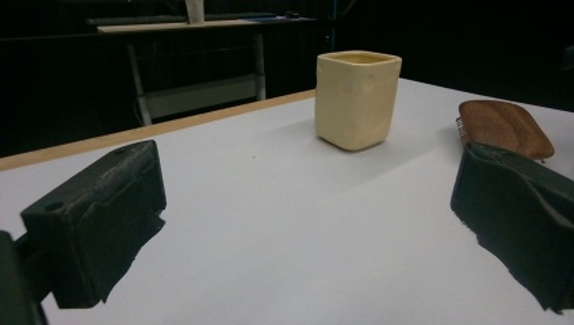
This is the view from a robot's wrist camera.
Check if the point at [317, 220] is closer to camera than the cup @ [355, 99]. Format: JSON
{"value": true}
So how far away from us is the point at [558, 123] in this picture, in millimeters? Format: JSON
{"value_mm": 450}
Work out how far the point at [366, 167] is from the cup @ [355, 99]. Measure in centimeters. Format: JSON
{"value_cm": 8.0}
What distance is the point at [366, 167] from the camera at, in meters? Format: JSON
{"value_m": 0.347}
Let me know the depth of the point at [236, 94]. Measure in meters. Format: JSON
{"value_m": 1.940}
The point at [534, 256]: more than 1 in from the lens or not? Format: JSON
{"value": true}
